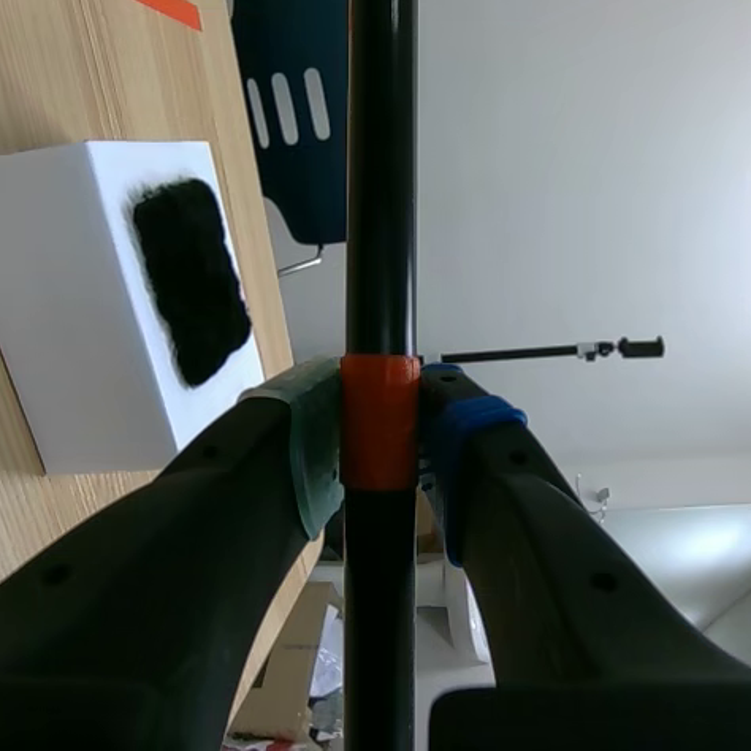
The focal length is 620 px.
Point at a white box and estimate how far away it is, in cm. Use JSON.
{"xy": [38, 216], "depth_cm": 26.6}
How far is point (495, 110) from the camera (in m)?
1.437
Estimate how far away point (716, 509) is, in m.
2.563
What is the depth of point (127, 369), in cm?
28.7
